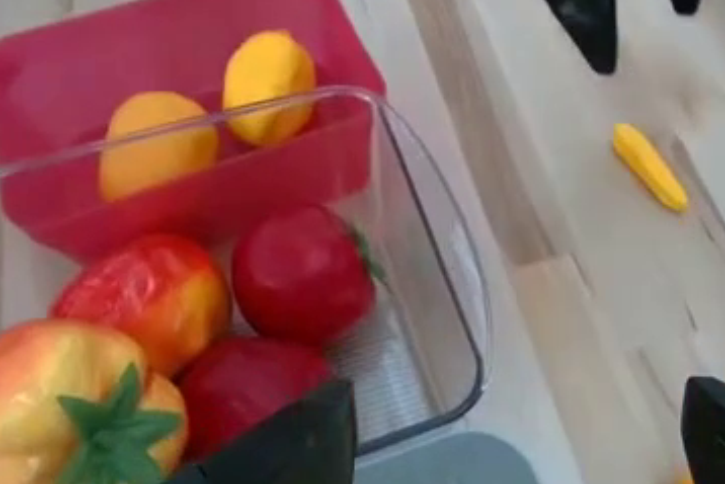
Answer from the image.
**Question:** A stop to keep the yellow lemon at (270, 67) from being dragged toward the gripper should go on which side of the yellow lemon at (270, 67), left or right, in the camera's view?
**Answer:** right

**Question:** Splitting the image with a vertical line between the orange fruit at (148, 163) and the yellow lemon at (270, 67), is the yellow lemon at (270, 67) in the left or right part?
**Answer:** right

